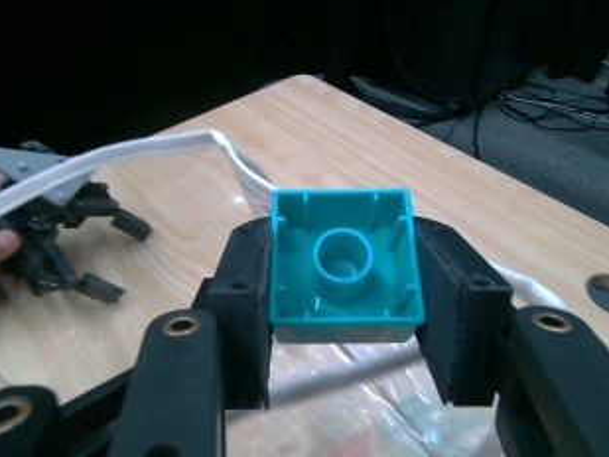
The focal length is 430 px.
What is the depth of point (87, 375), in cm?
35.5
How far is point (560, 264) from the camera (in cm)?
41.7
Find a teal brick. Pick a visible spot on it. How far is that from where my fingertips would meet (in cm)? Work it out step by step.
Where the fingertips would meet: pixel (336, 245), depth ≈ 11.2 cm
Teal brick: pixel (343, 262), depth ≈ 10.8 cm
Forward = object depth - fingertip depth = 10.8 - 11.2 = -0.4 cm
Right of the fingertips ≈ 0.2 cm
Down from the fingertips ≈ 0.4 cm
Total distance = √(forward² + right² + down²) = √((-0.4)² + 0.2² + 0.4²) = 0.6 cm
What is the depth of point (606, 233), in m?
0.444
